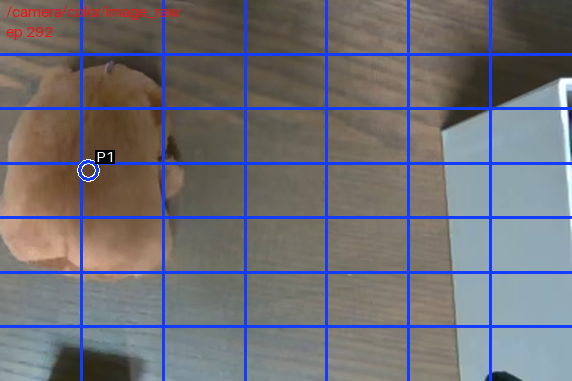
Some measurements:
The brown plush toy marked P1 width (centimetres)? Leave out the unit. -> 9.4
